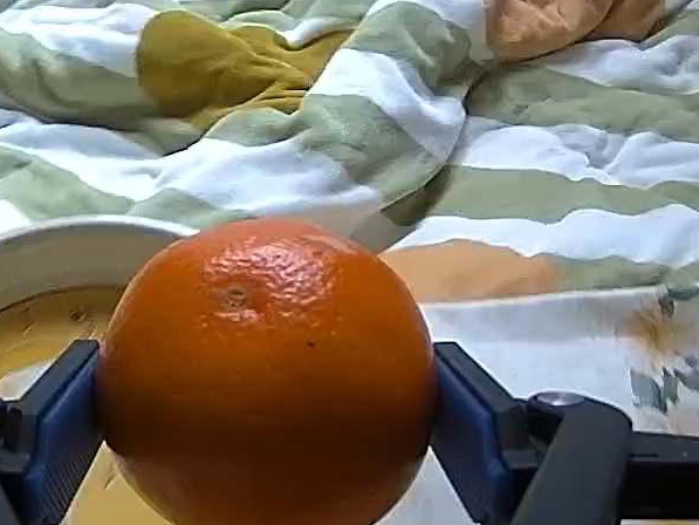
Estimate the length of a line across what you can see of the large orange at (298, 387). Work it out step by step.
True size: about 4.8 cm
Endpoints: (97, 387), (433, 387)
Size in the image = 433 - 97 = 336 px
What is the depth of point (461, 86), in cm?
72.9
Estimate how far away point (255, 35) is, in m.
0.77
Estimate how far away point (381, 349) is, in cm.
11.6
